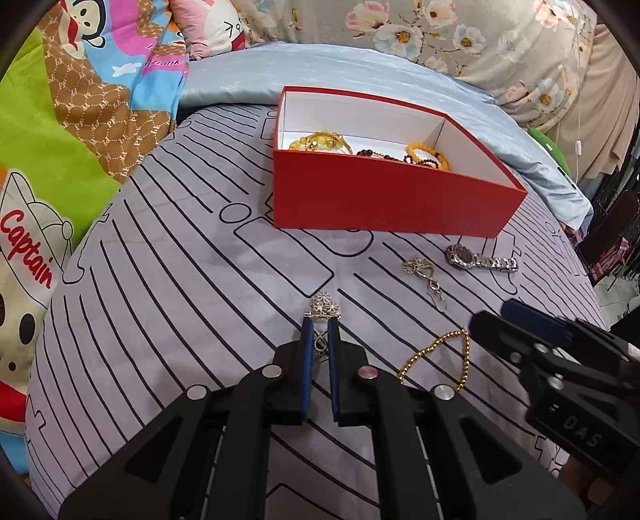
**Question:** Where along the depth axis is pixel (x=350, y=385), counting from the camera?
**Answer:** 0.074 m

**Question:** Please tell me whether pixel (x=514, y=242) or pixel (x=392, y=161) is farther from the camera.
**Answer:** pixel (x=514, y=242)

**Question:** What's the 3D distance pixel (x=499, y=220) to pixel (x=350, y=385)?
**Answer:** 0.217 m

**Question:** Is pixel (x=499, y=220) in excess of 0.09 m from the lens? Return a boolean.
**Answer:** true

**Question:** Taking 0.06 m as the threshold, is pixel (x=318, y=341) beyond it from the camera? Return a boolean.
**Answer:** true

